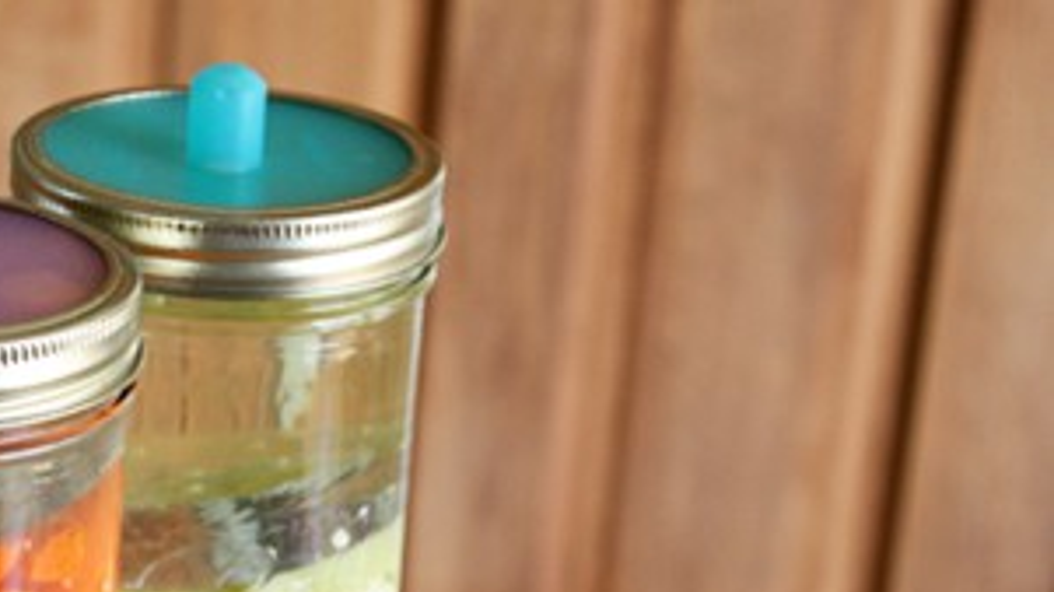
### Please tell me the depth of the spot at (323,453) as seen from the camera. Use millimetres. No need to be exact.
949

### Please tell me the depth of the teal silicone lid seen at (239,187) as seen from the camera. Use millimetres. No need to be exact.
943

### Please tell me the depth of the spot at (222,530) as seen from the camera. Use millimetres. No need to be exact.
944

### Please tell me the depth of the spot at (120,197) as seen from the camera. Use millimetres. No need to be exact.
923

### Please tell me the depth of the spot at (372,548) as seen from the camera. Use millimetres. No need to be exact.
961

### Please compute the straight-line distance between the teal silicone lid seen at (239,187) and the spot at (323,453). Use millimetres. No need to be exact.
58

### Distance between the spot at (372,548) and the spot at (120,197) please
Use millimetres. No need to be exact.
95

